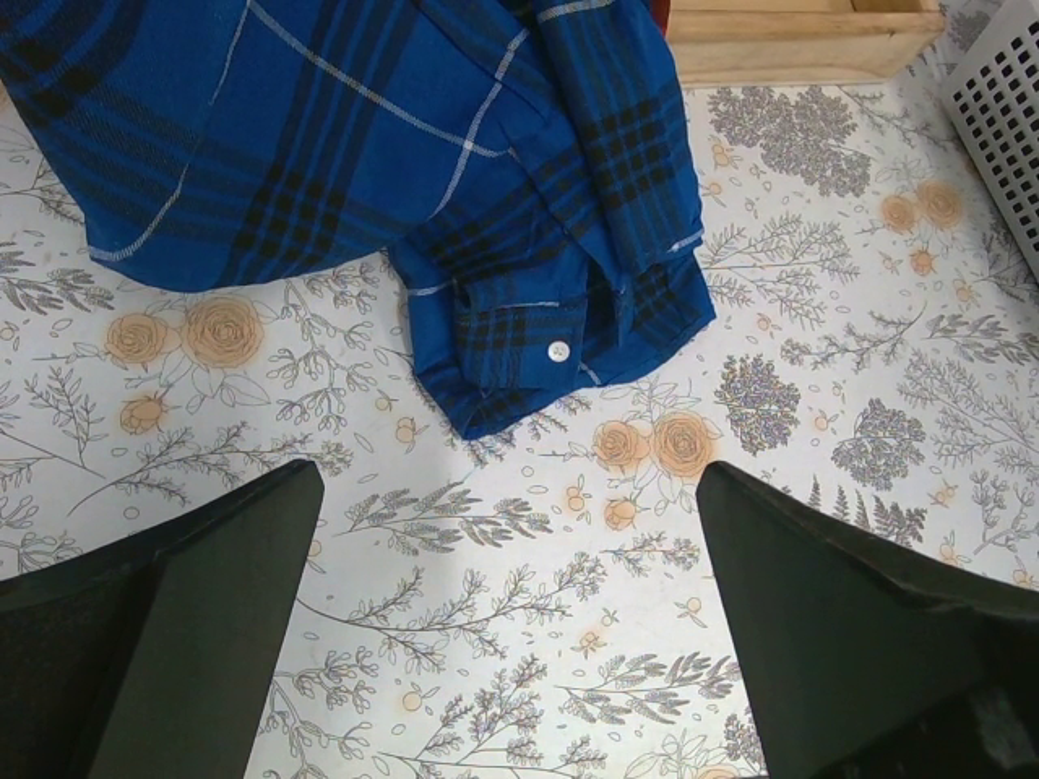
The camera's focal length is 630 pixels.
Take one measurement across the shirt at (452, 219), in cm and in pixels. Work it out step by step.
Physical size ≈ 25.4 cm
Edges: (86, 219), (698, 219)
Apparent size = 698 - 86 = 612 px
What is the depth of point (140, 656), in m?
0.080
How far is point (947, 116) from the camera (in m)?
0.486
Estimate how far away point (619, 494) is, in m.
0.356
